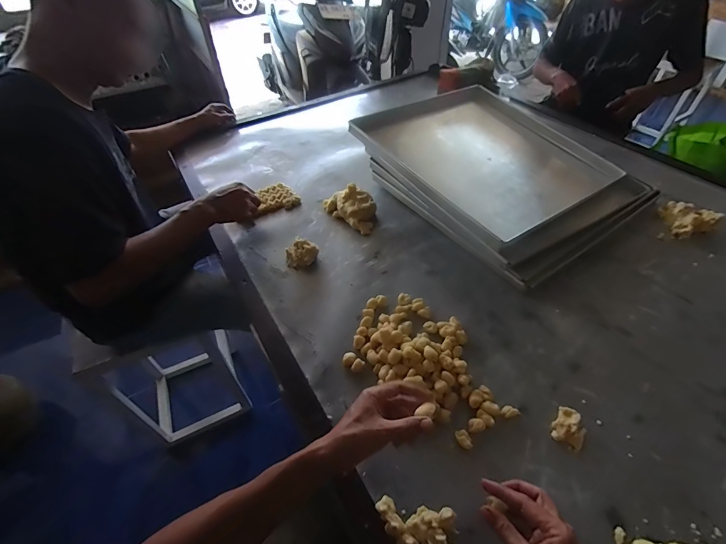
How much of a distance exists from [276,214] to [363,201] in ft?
0.726

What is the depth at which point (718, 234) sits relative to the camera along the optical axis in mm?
763

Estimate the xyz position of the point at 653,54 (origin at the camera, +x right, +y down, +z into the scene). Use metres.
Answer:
(0.975, -0.732, 1.198)

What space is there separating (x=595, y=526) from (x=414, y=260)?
501 mm

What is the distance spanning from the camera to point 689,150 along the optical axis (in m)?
1.070

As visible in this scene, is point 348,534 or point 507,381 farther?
point 507,381

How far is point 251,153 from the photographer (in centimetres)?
108.6

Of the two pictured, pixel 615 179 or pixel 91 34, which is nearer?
pixel 91 34

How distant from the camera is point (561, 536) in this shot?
352mm

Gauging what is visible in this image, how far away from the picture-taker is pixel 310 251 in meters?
0.754

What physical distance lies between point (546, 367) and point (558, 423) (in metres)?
0.096

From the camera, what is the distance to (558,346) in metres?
0.603

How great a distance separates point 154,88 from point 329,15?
109.1 centimetres

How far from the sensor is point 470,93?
3.569 feet

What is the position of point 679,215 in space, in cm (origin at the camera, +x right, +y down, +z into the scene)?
(70.8, -12.7, 79.8)

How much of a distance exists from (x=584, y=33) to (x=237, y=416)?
177.7 centimetres

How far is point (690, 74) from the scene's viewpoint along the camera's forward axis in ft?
3.968

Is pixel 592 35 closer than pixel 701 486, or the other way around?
pixel 701 486

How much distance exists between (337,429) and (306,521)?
0.178 metres

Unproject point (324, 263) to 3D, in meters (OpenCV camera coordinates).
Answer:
(-0.083, -0.018, 0.766)

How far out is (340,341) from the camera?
24.46 inches

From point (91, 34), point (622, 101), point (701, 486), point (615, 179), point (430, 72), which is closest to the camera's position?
point (701, 486)

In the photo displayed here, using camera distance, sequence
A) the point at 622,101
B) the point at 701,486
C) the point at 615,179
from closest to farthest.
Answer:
1. the point at 701,486
2. the point at 615,179
3. the point at 622,101
